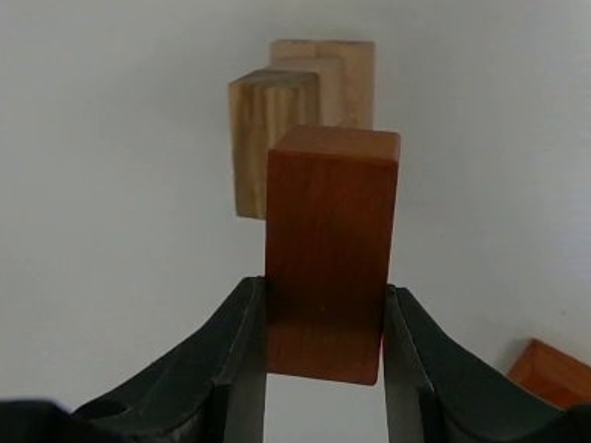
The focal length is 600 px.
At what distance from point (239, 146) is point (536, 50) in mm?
139

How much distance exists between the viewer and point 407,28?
10.92 inches

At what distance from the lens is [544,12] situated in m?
0.252

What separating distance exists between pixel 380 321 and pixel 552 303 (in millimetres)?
201

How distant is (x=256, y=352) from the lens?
0.098 metres

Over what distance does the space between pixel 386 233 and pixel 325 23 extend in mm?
187

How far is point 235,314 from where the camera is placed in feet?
0.375

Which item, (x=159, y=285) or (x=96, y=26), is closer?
(x=96, y=26)

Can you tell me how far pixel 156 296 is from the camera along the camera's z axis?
412mm

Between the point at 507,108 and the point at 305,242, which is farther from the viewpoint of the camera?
the point at 507,108

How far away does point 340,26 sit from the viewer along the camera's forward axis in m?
0.289

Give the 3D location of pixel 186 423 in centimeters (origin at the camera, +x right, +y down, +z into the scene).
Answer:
(-1.1, 2.0, 6.1)

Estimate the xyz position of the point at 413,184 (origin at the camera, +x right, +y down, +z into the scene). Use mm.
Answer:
(62, -19, 308)

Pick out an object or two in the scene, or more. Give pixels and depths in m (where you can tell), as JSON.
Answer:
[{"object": "wedge", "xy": [556, 375], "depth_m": 0.299}, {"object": "reddish-brown rectangular block", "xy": [329, 250], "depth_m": 0.137}, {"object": "tower", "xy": [303, 116]}]

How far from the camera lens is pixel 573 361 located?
310 mm

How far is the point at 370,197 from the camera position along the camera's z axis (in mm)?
131

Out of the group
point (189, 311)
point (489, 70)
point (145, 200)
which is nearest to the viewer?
point (489, 70)

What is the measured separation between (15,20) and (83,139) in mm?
78
